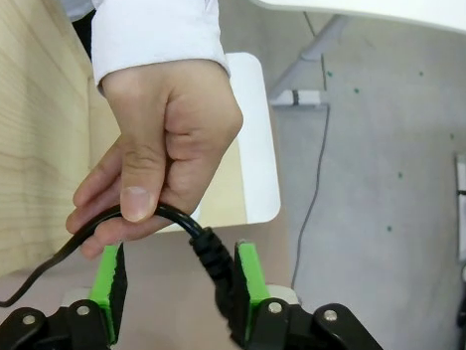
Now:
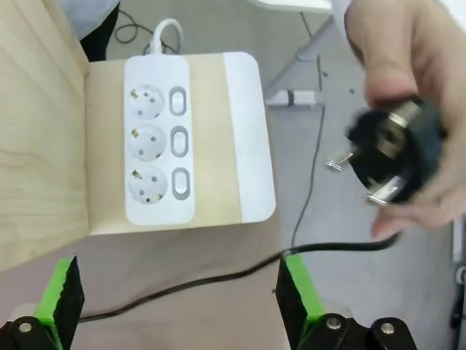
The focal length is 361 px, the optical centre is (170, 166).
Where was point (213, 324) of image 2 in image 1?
[218, 325]
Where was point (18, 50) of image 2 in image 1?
[20, 54]
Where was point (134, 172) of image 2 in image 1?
hidden
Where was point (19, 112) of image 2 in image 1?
[22, 116]
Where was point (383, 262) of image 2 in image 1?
[389, 262]
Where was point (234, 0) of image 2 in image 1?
[237, 0]
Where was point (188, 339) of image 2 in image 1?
[194, 340]
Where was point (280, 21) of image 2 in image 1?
[284, 21]
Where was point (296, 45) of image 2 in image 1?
[300, 44]
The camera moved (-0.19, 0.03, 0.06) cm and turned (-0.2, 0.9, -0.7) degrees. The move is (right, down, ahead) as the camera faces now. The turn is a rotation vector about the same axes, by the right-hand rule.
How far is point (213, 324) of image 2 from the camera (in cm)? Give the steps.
In image 1: (218, 325)
Lens distortion: too large to triangulate
Depth ≈ 42.5 cm
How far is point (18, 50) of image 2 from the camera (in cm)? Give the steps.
In image 1: (20, 54)
Lens distortion: too large to triangulate
Depth ≈ 19.3 cm
